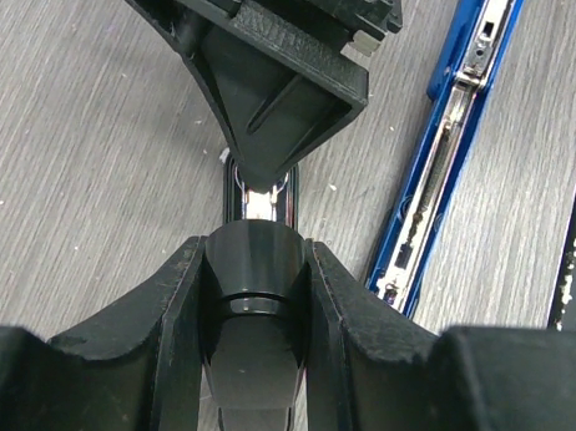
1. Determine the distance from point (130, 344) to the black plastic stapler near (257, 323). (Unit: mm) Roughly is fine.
43 mm
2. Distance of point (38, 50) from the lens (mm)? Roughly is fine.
289 mm
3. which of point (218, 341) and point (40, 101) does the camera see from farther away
Point (40, 101)
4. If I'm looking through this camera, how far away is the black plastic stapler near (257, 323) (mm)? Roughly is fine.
110 mm
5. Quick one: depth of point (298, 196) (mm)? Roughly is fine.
273 mm
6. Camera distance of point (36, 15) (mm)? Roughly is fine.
294 mm
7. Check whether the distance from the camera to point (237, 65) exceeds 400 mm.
No
